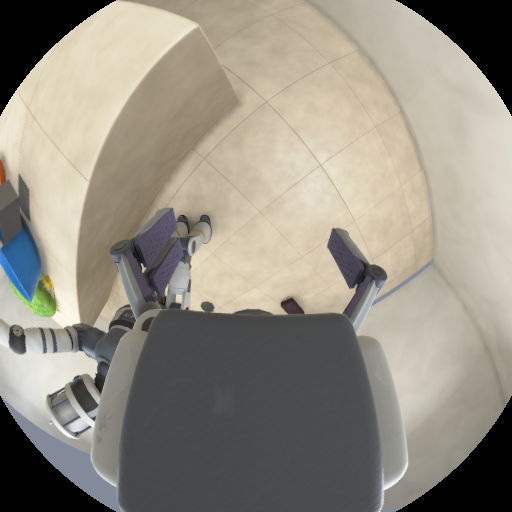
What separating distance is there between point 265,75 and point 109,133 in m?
0.91

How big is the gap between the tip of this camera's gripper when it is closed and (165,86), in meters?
0.41

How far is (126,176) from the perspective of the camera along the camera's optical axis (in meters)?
0.42

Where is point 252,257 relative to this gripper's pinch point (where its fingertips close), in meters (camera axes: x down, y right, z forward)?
(0.029, -0.026, 1.229)

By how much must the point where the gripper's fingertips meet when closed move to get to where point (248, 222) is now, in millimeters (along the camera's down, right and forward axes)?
(-211, -50, 1048)

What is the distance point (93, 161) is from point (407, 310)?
252.4 cm

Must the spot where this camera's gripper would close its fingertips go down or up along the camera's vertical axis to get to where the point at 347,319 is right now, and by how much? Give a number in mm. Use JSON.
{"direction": "down", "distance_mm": 26}

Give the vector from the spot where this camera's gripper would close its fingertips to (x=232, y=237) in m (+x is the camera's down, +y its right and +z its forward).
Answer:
(-0.116, -0.168, 1.121)

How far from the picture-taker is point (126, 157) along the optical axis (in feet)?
1.11

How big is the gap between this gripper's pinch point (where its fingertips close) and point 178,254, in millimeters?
63

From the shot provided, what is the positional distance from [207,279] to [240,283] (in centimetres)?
29.8

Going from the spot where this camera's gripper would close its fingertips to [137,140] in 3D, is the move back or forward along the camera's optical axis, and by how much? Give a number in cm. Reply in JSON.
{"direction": "forward", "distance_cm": 18.8}

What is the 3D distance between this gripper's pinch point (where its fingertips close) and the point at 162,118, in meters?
0.49

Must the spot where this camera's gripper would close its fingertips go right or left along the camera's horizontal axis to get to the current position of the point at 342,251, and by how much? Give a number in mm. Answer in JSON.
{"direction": "right", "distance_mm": 60}

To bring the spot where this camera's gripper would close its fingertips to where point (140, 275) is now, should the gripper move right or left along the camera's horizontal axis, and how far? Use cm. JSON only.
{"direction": "left", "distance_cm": 4.6}

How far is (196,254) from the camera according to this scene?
1.35 m

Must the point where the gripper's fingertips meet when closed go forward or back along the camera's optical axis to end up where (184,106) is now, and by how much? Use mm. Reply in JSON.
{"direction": "forward", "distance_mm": 232}

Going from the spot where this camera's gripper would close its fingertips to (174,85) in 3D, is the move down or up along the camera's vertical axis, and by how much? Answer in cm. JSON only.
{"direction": "up", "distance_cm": 37.2}

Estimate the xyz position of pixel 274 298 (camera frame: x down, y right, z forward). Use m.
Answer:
(0.411, 0.179, 1.661)

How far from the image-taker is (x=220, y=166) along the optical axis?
0.95 metres
